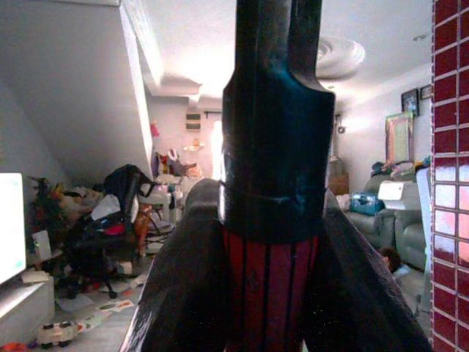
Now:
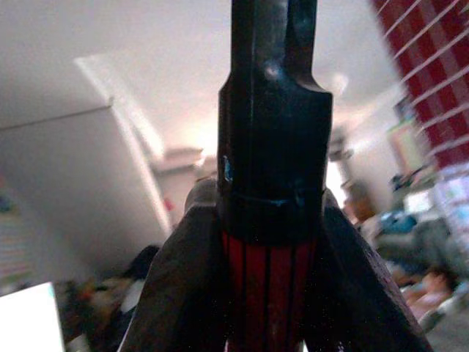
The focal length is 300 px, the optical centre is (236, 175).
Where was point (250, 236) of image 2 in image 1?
on the gripper
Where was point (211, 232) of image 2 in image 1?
on the gripper
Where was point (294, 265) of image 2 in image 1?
on the gripper
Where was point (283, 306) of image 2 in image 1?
on the gripper
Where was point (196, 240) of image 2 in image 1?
on the gripper
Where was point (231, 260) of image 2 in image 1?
on the gripper
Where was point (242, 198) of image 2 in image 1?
on the gripper
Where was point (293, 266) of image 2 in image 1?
on the gripper
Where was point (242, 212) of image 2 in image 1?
on the gripper
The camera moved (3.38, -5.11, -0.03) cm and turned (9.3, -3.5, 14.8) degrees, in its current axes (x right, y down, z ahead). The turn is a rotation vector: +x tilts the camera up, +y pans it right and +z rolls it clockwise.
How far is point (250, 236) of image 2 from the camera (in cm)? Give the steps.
Match in image 1: it moves with the camera, so can't triangulate
Depth by eye ≈ 5.9 cm
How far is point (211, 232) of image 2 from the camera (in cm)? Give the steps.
Match in image 1: it moves with the camera, so can't triangulate
Depth by eye ≈ 6.3 cm
